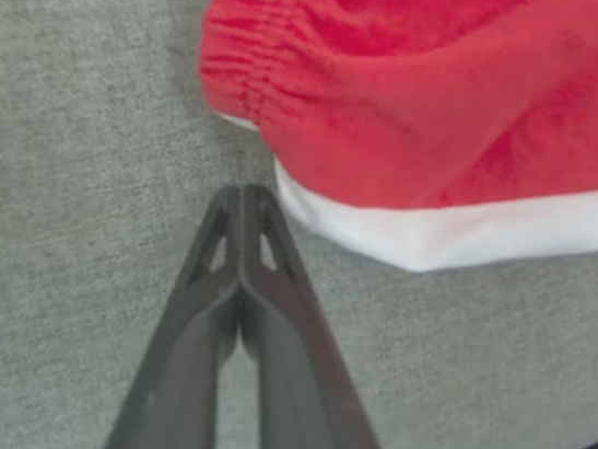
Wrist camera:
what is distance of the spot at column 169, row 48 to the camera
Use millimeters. Around 93 millimeters
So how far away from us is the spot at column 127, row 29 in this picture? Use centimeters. Around 9.0 centimeters
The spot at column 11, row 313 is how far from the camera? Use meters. Around 0.092 meters
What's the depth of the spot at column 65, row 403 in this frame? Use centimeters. Around 9.9 centimeters
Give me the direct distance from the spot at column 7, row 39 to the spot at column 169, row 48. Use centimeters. Around 2.9 centimeters
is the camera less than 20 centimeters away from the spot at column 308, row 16 Yes
